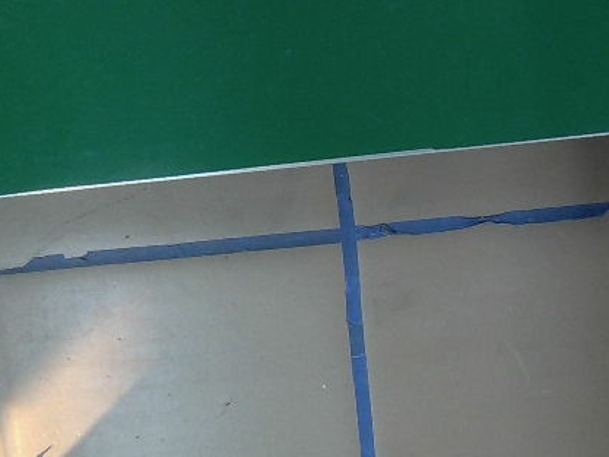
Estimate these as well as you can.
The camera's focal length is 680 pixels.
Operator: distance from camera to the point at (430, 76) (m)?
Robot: Approx. 0.369 metres.
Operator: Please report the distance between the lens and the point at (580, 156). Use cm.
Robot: Approx. 43.9 centimetres.
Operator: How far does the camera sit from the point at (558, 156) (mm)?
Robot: Approx. 440 millimetres.
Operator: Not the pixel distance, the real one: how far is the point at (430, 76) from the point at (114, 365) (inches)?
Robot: Approx. 11.1 inches.
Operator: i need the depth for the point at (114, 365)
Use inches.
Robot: Approx. 18.5 inches.
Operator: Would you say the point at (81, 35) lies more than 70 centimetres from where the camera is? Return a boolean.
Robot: False
